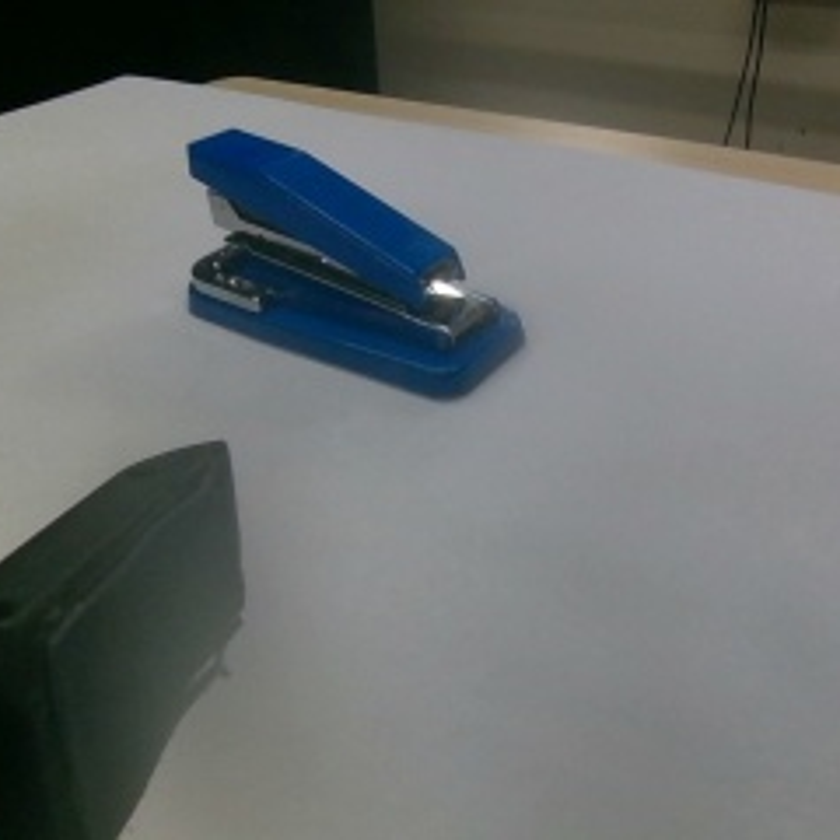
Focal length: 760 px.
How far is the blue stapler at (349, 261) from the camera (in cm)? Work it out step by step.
Real size ~ 5.8 cm
Edges: (314, 355), (373, 198)
Apparent size = sqrt((373 - 314)**2 + (355 - 198)**2) = 168 px
Distance = focal length * real size / apparent size = 760 * 5.8 / 168 = 26.2 cm
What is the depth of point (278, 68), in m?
1.11
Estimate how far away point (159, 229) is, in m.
0.36
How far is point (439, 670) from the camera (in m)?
0.17
